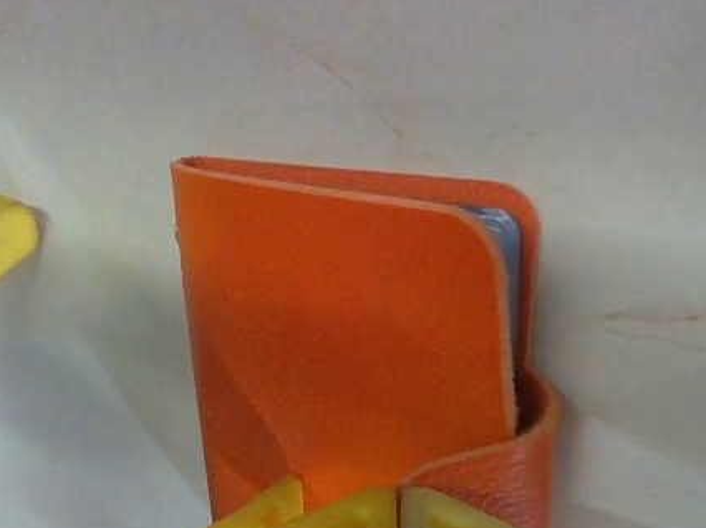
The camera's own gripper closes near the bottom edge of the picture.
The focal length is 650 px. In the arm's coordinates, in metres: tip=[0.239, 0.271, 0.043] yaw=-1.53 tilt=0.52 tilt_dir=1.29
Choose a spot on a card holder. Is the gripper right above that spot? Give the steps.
Card holder: pixel (357, 361)
Going straight down, the gripper lands at: (449, 461)
Offset right in the picture: about -0.017 m
Offset up in the picture: about 0.015 m
Picture right, in the arm's axes = (cos(yaw), sin(yaw)) = (cos(-1.53), sin(-1.53)) = (0.041, -0.999)
Picture up, in the arm's axes = (-sin(yaw), cos(yaw)) = (0.999, 0.041)
Move = offset right * picture right + offset up * picture up = -0.017 * (0.041, -0.999) + 0.015 * (0.999, 0.041) = (0.014, 0.018) m
New position = tip + move = (0.239, 0.271) + (0.014, 0.018) = (0.253, 0.289) m
Distance to move = sqrt(0.014^2 + 0.018^2) = 0.023 m
Lined up (within 0.02 m)? 0.023 >= 0.02, so no
